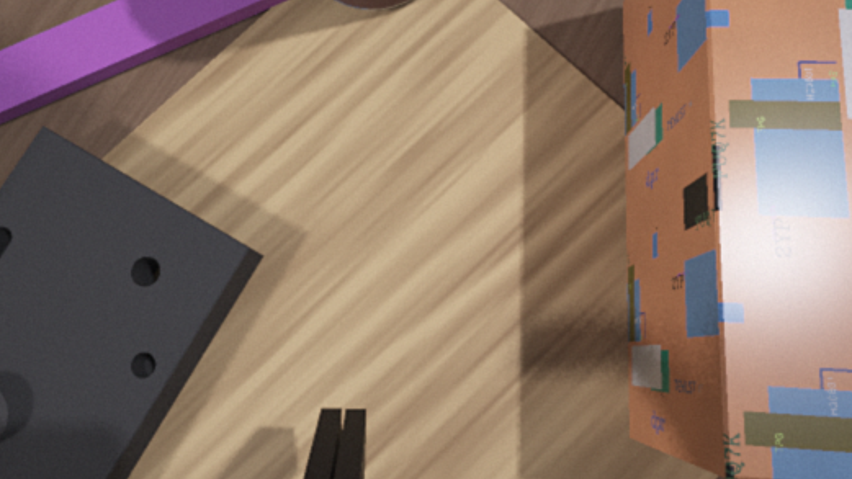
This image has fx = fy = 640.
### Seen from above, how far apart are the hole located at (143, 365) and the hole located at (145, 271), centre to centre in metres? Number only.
0.030

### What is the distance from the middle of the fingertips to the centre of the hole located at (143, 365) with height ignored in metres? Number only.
0.073

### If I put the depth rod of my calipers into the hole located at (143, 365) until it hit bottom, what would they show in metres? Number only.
0.010

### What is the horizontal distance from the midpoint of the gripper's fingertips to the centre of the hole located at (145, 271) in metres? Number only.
0.086

